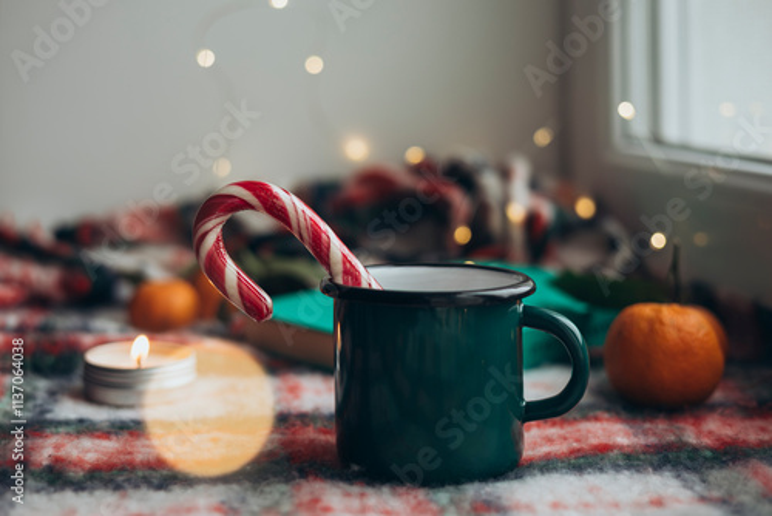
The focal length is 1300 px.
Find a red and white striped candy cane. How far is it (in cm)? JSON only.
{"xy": [286, 218], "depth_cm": 55.1}
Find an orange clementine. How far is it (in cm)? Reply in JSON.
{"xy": [663, 356], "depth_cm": 63.7}
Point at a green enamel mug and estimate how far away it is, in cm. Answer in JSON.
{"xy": [442, 370], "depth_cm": 53.7}
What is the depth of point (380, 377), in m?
0.543
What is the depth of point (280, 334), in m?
0.763
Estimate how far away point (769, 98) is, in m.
0.801
